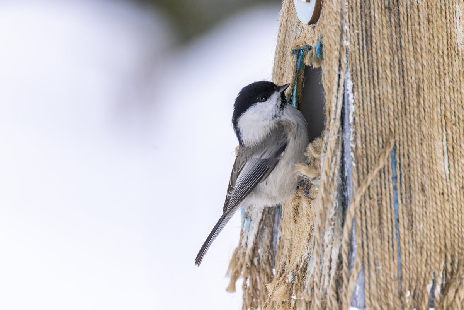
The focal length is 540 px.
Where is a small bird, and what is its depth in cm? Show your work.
Pixel: (261, 152)
Endpoints: (199, 265), (284, 85)
Size in pixels = √((284 - 199)² + (265 - 85)²) = 199 px
Real size ≈ 11.0 cm
Depth = focal length · real size / size in pixels = 540 · 11.0 / 199 = 29.8 cm
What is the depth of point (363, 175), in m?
0.228
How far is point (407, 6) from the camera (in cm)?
23.7
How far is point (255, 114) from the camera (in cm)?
31.1
